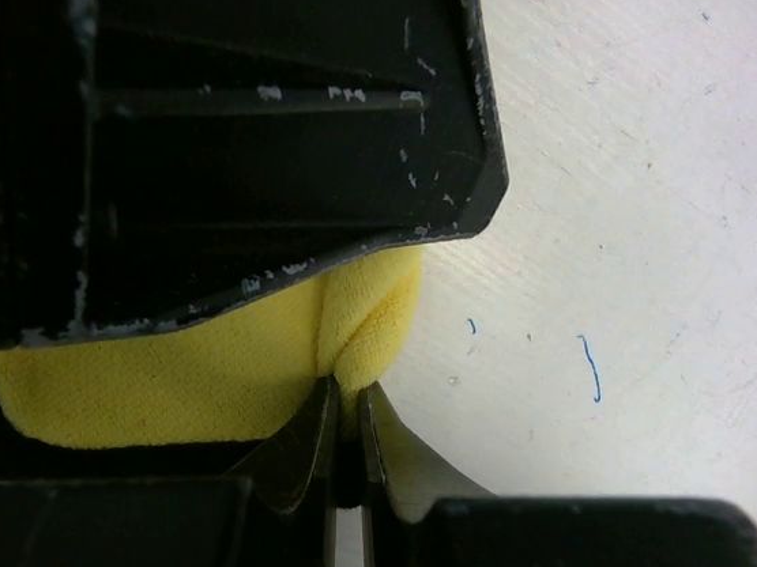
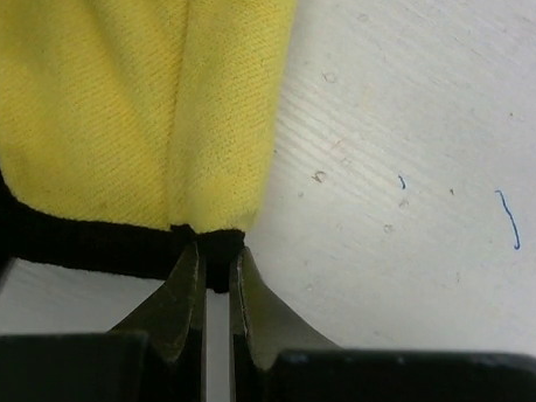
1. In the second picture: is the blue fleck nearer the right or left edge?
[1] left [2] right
2
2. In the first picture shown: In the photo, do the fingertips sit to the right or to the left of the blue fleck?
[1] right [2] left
2
